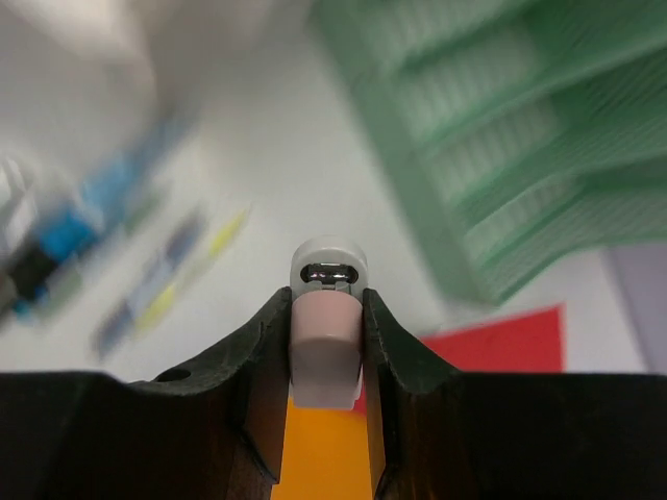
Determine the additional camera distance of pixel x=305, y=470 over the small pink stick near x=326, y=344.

The gap is 28.4 centimetres.

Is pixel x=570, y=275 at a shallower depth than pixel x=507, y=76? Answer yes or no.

no

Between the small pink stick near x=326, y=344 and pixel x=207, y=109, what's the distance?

approx 30.0 centimetres

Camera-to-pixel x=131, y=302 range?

34.1 centimetres.

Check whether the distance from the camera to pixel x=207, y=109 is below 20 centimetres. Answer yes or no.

no

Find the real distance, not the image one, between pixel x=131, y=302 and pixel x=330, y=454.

24.2 centimetres or so.

